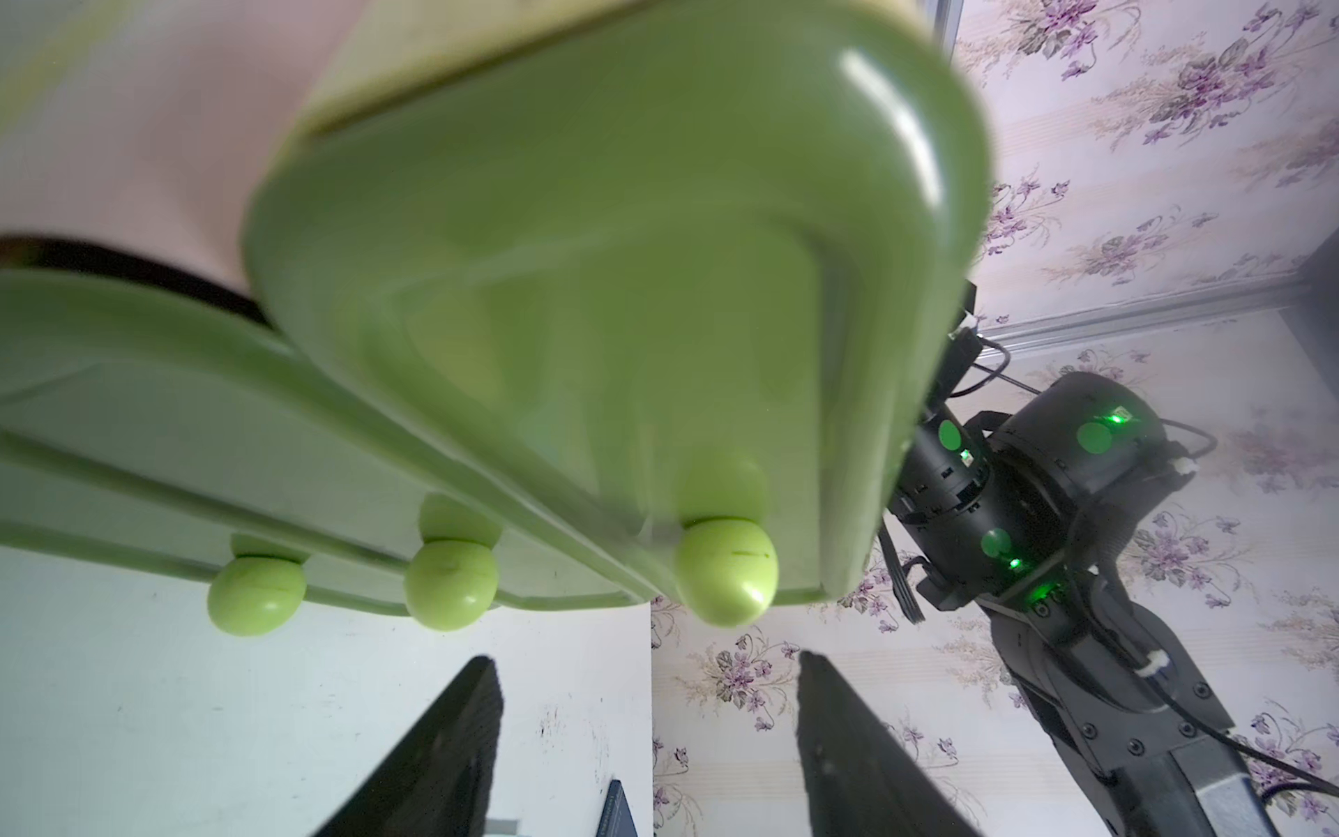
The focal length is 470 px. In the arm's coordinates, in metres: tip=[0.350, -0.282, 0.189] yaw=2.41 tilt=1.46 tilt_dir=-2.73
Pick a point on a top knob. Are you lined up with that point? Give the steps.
Top knob: at (724, 572)
Where the gripper would land if lowered vertically: (58, 715)
Error right in the picture ≈ -0.005 m, after correcting for the viewing angle (in raw pixels, the point is right of the landing spot)
Error up in the picture ≈ 0.017 m
Picture right, in the arm's axes = (cos(yaw), sin(yaw)) = (cos(2.41), sin(2.41)) = (-0.744, 0.668)
Picture up, in the arm's axes = (-sin(yaw), cos(yaw)) = (-0.668, -0.744)
Move = error right × picture right + error up × picture up = -0.005 × (-0.744, 0.668) + 0.017 × (-0.668, -0.744) = (-0.008, -0.016) m
Goal = tip + move = (0.350, -0.282) + (-0.008, -0.016) = (0.342, -0.298) m
Length of the move = √((-0.008)² + (-0.016)²) = 0.018 m
Lined up (within 0.02 m)? 0.018 < 0.02, so yes
